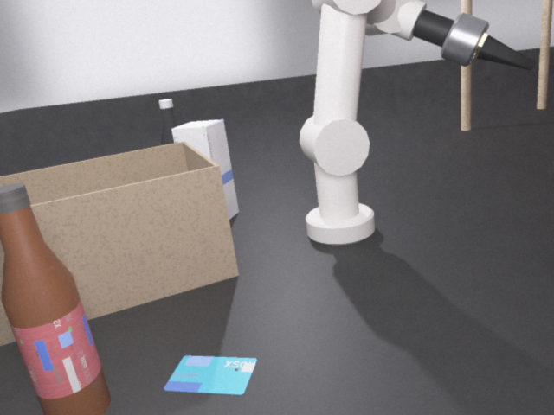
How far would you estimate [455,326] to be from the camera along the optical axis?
50.2cm

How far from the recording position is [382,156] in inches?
48.72

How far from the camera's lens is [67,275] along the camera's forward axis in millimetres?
410

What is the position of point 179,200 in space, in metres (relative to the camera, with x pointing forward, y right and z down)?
(0.622, -0.132, -0.010)

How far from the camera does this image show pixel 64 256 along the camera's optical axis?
58.6 cm

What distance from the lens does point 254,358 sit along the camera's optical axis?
49.4cm

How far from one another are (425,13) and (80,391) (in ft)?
2.514

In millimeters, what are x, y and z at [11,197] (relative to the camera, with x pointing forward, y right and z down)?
(372, -215, -8)

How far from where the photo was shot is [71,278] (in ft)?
1.358

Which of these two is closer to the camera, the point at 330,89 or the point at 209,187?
the point at 209,187

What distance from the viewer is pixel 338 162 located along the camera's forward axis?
70.0cm

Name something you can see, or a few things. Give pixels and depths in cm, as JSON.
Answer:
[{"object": "card", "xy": [212, 375], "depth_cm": 47.6}]

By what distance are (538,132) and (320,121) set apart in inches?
34.03

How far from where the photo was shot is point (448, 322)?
511mm

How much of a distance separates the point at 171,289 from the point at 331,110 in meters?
0.354

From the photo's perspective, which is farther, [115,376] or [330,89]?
[330,89]

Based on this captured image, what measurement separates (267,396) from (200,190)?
0.972 ft

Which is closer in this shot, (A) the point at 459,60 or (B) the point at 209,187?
(B) the point at 209,187
